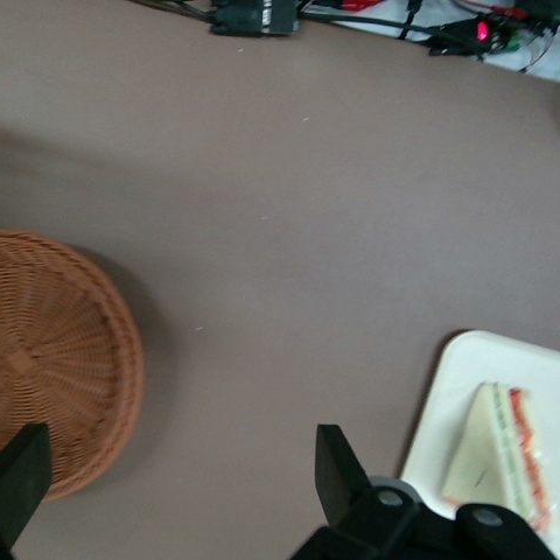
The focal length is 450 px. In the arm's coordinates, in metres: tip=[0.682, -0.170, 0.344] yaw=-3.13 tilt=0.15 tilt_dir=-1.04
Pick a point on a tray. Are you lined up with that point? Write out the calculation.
Tray: at (433, 408)
Going straight down, the gripper lands at: (230, 320)
Error right in the picture ≈ 0.222 m
Error up in the picture ≈ -0.099 m
Picture right, in the arm's axes = (cos(yaw), sin(yaw)) = (cos(-3.13), sin(-3.13)) = (-1.000, -0.012)
Picture up, in the arm's axes = (-sin(yaw), cos(yaw)) = (0.012, -1.000)
Move = error right × picture right + error up × picture up = 0.222 × (-1.000, -0.012) + (-0.099) × (0.012, -1.000) = (-0.223, 0.096) m
New position = tip + move = (0.682, -0.170) + (-0.223, 0.096) = (0.459, -0.074) m
Distance to move = √((-0.223)² + 0.096²) = 0.243 m
Lined up (within 0.02 m)? 0.243 ≥ 0.02, so no
